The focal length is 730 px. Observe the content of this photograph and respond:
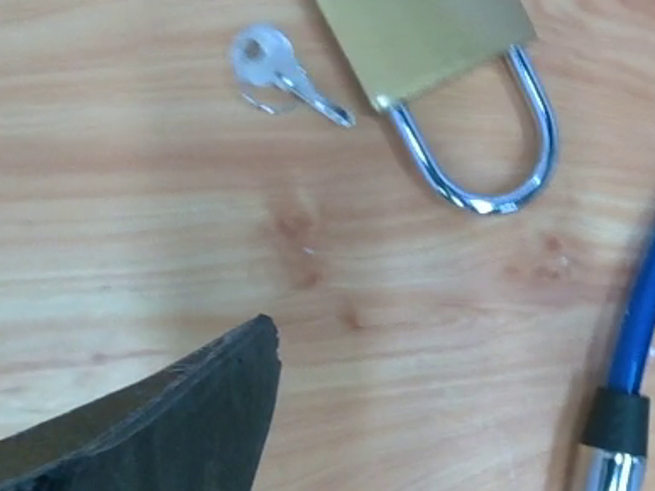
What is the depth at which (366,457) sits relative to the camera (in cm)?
24.6

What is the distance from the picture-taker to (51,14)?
24.4 centimetres

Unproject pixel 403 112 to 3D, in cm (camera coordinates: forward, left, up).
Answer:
(24.6, -2.6, 4.5)

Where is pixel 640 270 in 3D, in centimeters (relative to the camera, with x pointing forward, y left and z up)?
(25.4, -11.5, -0.9)

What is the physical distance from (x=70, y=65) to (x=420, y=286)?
12.8 centimetres

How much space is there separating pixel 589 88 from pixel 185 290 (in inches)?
6.34

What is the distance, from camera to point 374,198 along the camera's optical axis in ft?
0.83

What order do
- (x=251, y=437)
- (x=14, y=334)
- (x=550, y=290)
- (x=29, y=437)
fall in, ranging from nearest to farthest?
1. (x=29, y=437)
2. (x=251, y=437)
3. (x=14, y=334)
4. (x=550, y=290)

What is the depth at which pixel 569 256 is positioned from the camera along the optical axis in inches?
10.22

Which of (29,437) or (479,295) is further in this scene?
(479,295)

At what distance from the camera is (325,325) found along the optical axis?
248mm

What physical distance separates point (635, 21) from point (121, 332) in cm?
21.6

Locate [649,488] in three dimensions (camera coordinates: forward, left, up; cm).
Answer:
(25.8, -12.1, -9.3)

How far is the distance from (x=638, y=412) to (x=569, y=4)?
154mm

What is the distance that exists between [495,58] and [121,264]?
0.455ft

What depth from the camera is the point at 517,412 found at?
25.4 centimetres

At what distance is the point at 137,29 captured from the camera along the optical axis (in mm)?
247

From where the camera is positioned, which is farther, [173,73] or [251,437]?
[173,73]

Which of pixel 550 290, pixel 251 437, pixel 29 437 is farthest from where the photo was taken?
pixel 550 290

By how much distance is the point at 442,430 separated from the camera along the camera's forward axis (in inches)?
9.84

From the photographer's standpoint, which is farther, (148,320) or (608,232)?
(608,232)

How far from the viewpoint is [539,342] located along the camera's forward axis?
0.26 meters

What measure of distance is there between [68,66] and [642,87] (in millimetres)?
199
